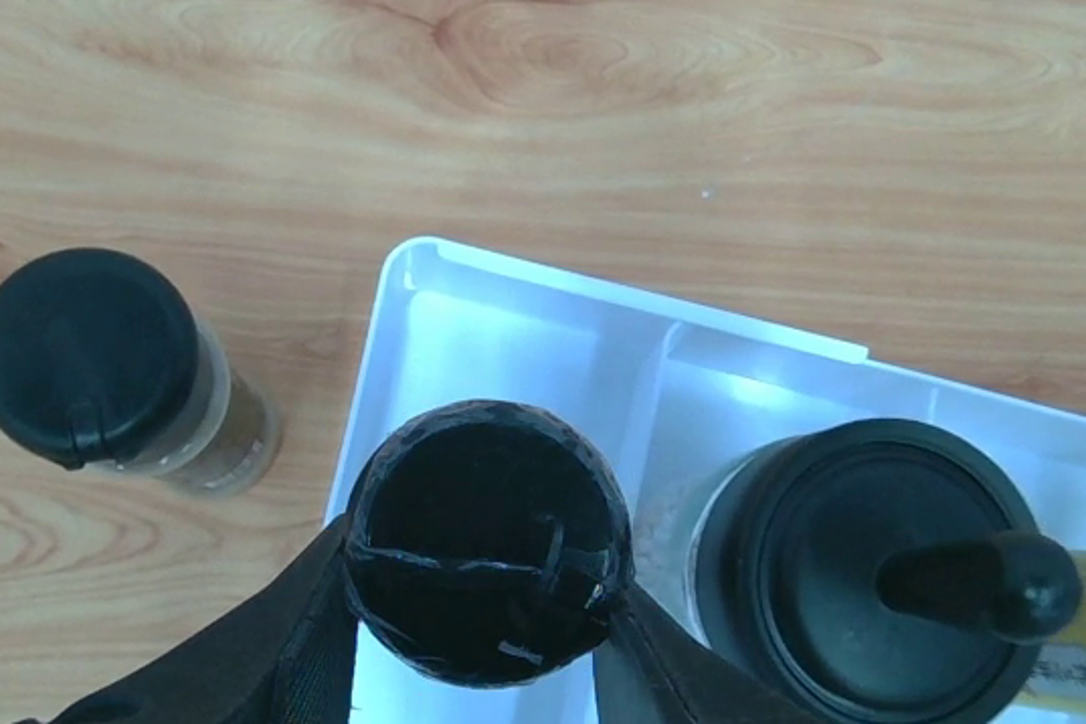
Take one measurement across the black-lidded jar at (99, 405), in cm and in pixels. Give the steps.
True size ≈ 3.8 cm
Edge pixels: (40, 455), (200, 321)
Size in the image = √((200 − 40)² + (455 − 321)²) = 209 px
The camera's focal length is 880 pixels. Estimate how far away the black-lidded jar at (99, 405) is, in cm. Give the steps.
Distance from the camera = focal length × true size ÷ size in the image = 880 × 3.8 ÷ 209 = 16.0 cm
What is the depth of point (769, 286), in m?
0.284
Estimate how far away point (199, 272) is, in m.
0.268
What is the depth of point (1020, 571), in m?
0.122
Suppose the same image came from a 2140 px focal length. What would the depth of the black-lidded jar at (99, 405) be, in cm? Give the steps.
Distance from the camera = focal length × true size ÷ size in the image = 2140 × 3.8 ÷ 209 = 38.9 cm
